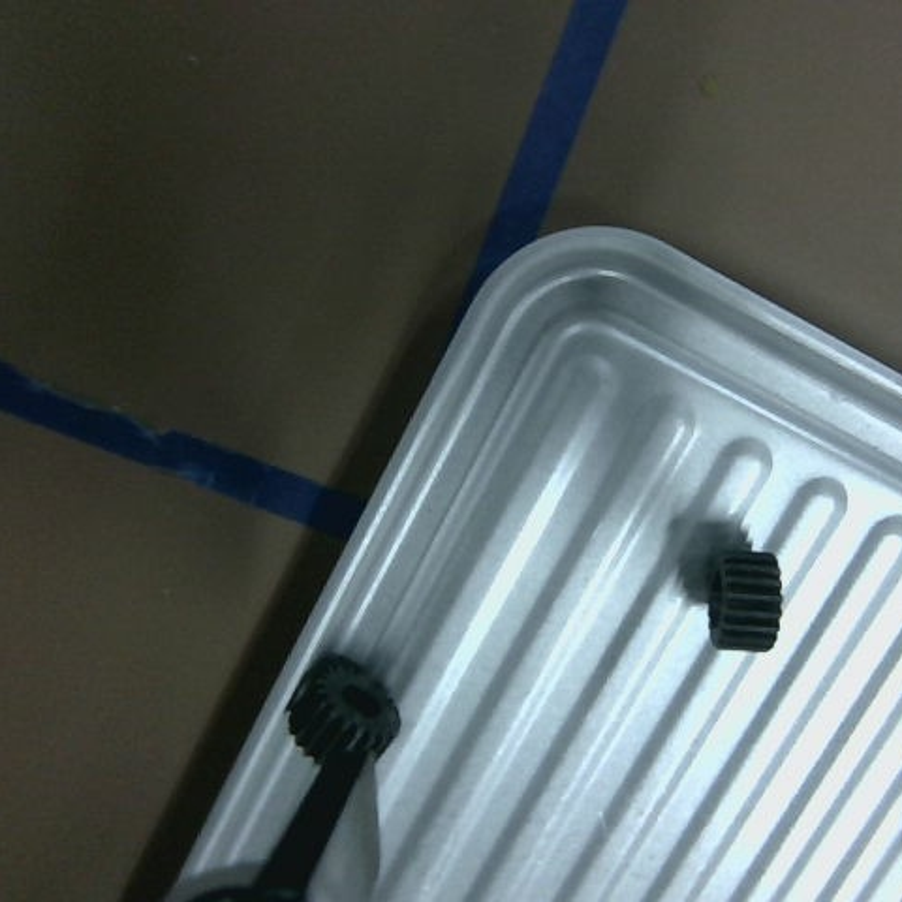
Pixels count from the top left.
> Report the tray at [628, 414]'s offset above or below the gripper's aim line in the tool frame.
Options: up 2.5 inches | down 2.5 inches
up 2.5 inches
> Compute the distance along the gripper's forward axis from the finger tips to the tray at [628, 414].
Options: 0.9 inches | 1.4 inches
1.4 inches
